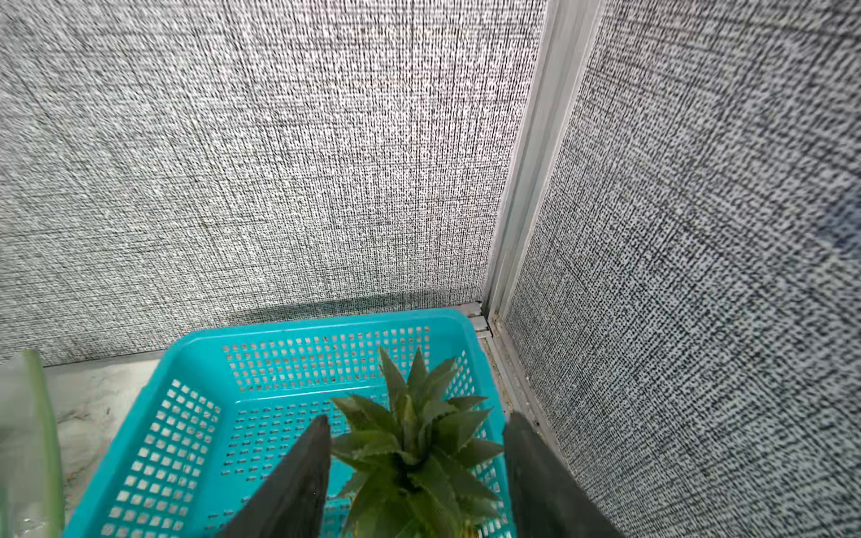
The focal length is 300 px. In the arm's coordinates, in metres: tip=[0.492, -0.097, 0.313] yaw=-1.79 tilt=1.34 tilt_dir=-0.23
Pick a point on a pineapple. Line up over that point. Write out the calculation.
Pineapple: at (410, 449)
Going straight down, the gripper lands at: (417, 517)
Offset right in the image ≈ -0.004 m
Offset up in the image ≈ 0.023 m
Image right, in the arm's axes = (cos(yaw), sin(yaw)) = (cos(-1.79), sin(-1.79)) = (-0.217, -0.976)
Image up, in the arm's axes = (-sin(yaw), cos(yaw)) = (0.976, -0.217)
Move = offset right · image right + offset up · image up = -0.004 · (-0.217, -0.976) + 0.023 · (0.976, -0.217) = (0.023, -0.001) m
Target = tip + move = (0.492, -0.097) + (0.023, -0.001) = (0.515, -0.098) m
Distance to move = √(0.023² + (-0.001)²) = 0.023 m
Lined up before moving (within 0.02 m)? 0.023 ≥ 0.02, so no
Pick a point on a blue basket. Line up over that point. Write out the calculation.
Blue basket: at (240, 385)
Going straight down, the gripper lands at: (417, 517)
Offset right in the image ≈ -0.226 m
Offset up in the image ≈ 0.161 m
Image right, in the arm's axes = (cos(yaw), sin(yaw)) = (cos(-1.79), sin(-1.79)) = (-0.217, -0.976)
Image up, in the arm's axes = (-sin(yaw), cos(yaw)) = (0.976, -0.217)
Move = offset right · image right + offset up · image up = -0.226 · (-0.217, -0.976) + 0.161 · (0.976, -0.217) = (0.206, 0.186) m
Target = tip + move = (0.492, -0.097) + (0.206, 0.186) = (0.698, 0.089) m
Distance to move = √(0.206² + 0.186²) = 0.278 m
Lined up before moving (within 0.02 m)? 0.278 ≥ 0.02, so no
